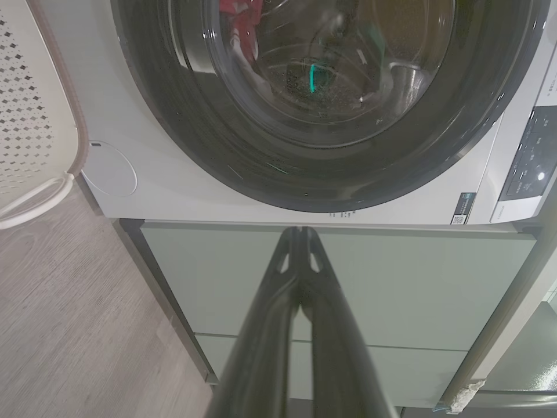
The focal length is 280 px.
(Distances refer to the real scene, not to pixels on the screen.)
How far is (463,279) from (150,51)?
2.282 feet

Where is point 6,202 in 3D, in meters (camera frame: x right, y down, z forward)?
(-0.320, -0.008, 0.356)

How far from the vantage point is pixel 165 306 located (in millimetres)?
912

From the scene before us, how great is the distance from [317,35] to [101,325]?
0.735 m

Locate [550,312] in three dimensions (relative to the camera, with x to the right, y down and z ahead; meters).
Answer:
(1.411, 0.538, 1.287)

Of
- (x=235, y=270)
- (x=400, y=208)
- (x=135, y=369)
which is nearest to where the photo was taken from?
(x=400, y=208)

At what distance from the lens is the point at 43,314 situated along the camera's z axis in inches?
21.05

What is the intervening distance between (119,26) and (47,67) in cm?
11.4

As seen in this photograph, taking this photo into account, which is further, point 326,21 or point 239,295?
point 239,295

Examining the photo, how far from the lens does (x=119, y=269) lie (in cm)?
72.8

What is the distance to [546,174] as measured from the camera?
0.422 m

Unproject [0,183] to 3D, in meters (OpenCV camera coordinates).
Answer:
(-0.361, -0.033, 0.393)

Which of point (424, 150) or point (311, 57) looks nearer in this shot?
point (424, 150)

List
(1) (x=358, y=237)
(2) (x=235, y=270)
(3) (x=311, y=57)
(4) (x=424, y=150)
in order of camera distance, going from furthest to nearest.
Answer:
1. (2) (x=235, y=270)
2. (1) (x=358, y=237)
3. (3) (x=311, y=57)
4. (4) (x=424, y=150)

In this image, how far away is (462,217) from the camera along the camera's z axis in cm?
47.9

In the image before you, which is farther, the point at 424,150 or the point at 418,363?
the point at 418,363

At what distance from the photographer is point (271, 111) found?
1.520ft

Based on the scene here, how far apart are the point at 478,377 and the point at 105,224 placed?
1.098 m

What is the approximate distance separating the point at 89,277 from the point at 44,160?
1.020ft

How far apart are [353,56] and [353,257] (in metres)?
0.376

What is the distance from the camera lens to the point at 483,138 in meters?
0.396

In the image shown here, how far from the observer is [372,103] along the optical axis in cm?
41.4

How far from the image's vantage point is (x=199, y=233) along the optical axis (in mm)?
632
